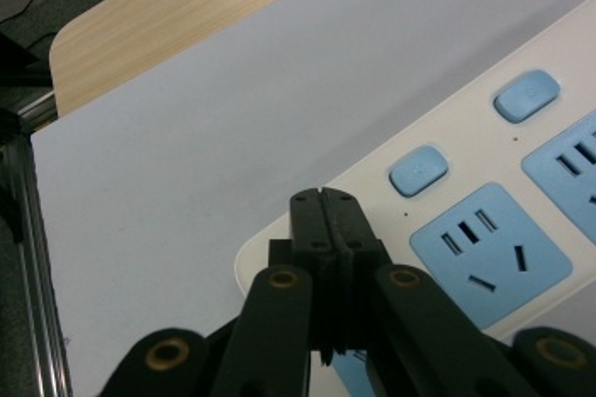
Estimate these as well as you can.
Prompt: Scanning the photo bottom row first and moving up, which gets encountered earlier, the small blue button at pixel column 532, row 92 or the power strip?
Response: the power strip

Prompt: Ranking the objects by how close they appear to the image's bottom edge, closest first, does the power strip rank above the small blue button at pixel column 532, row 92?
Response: yes

